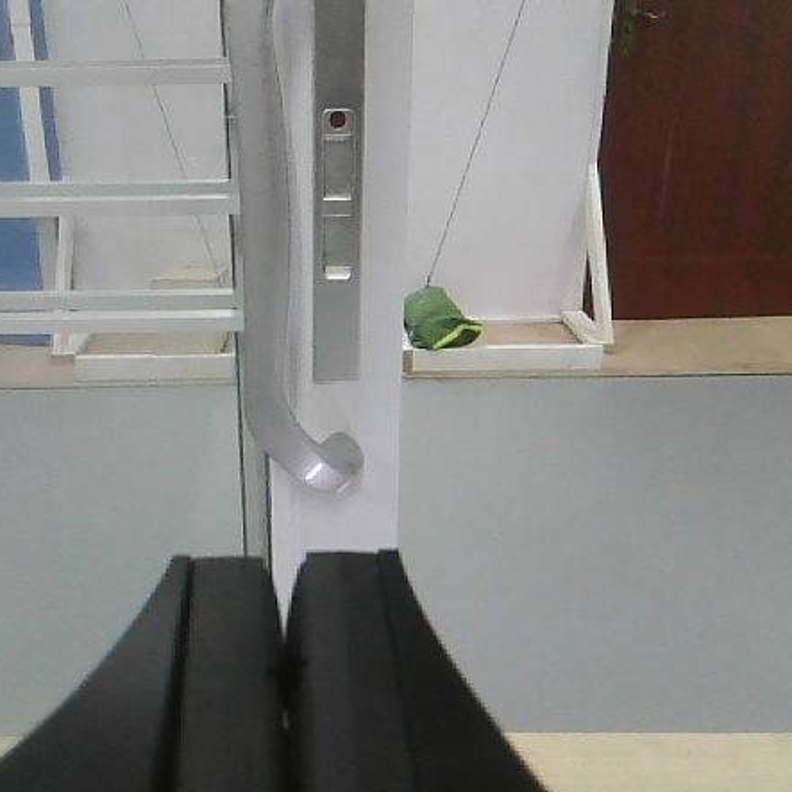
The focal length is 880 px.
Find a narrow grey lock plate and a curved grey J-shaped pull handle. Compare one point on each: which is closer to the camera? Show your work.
Narrow grey lock plate: pixel (335, 124), depth ≈ 45.6 cm
Curved grey J-shaped pull handle: pixel (328, 463), depth ≈ 51.7 cm
Comparison: 45.6 < 51.7
Closer to the camera: narrow grey lock plate
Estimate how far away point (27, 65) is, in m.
0.459
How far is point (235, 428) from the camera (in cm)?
53.2
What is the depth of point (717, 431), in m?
2.352
